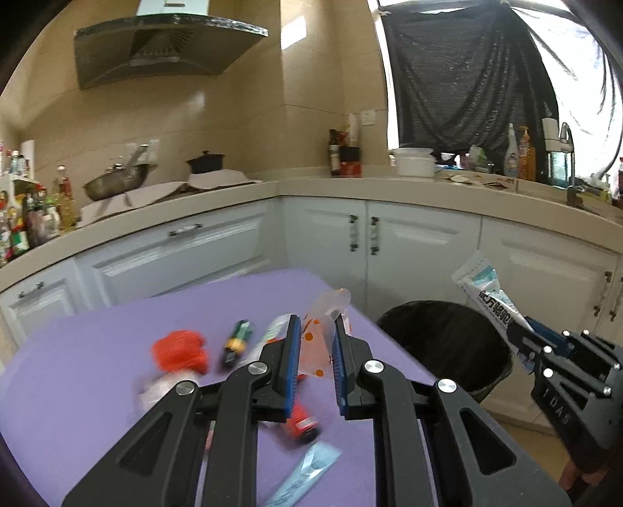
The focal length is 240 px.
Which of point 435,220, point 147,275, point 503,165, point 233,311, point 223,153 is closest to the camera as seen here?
point 233,311

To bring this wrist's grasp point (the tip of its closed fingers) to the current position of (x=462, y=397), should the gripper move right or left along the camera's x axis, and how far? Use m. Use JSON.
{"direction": "right", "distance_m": 0.044}

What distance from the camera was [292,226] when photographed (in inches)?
37.19

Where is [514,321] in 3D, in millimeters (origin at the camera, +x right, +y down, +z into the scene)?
(159, 47, 136)

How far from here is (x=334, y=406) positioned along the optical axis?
0.197 m

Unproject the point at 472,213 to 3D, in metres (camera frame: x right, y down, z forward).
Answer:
(0.378, -0.116, 0.477)

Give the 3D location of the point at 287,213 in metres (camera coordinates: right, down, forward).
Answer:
(-0.108, -0.196, 0.939)

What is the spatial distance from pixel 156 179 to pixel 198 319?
3.379 ft

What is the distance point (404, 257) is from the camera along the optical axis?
655 mm

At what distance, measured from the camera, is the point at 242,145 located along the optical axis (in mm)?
1193

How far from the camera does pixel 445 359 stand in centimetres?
43.8

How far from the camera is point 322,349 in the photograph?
10.9cm

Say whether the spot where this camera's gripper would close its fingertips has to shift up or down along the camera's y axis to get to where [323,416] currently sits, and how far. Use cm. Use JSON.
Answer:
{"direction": "down", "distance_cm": 10.7}

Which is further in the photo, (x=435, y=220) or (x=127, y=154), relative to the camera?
(x=127, y=154)

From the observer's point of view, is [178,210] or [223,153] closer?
[178,210]

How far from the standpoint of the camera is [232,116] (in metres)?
1.175

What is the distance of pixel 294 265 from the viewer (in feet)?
3.335

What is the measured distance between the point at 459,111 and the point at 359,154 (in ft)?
1.955

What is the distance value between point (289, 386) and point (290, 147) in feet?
3.514

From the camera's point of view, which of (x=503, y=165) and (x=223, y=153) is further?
(x=223, y=153)

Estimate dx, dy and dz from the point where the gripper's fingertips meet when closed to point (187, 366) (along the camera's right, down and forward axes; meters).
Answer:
(-0.136, 0.077, 0.081)

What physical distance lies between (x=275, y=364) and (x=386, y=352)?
222 millimetres

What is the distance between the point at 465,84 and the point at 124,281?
160.7 cm

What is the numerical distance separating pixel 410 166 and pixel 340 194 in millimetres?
349

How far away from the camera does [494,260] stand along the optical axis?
18.40 inches

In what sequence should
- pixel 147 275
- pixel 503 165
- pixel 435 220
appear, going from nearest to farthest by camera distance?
pixel 435 220 → pixel 147 275 → pixel 503 165

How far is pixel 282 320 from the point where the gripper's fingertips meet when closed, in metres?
0.191
